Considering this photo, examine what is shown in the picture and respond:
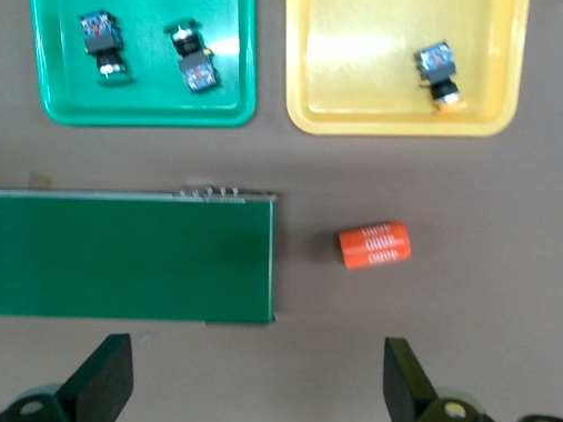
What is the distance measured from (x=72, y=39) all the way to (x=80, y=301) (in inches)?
12.30

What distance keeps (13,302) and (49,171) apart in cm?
16.4

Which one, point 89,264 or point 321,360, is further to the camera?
point 321,360

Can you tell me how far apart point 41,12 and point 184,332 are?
0.437 metres

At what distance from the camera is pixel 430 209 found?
0.547 m

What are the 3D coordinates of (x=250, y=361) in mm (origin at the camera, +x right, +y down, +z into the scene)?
(-43, 212, 615)

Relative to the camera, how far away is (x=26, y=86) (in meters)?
0.523

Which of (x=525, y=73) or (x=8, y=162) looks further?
(x=8, y=162)

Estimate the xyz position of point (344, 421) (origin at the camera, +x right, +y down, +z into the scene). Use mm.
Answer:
(93, 307, 637)

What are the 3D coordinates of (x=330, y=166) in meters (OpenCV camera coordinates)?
(0.061, -0.057, 0.537)

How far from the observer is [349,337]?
600mm

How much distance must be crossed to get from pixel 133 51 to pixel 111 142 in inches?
4.53

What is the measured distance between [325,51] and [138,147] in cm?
25.9

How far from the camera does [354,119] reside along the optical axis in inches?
19.96

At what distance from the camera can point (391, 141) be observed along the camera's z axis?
0.526 metres

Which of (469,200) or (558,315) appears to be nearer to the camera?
(469,200)

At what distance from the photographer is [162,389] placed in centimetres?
63.2

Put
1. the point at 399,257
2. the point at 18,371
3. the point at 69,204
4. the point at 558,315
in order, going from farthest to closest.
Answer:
the point at 18,371 → the point at 558,315 → the point at 399,257 → the point at 69,204

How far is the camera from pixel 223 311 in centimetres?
51.6

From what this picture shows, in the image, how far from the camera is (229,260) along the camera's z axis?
19.71 inches

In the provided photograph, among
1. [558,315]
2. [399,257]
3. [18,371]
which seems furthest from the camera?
[18,371]

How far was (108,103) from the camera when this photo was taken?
52.4 cm

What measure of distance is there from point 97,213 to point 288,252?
0.778 ft
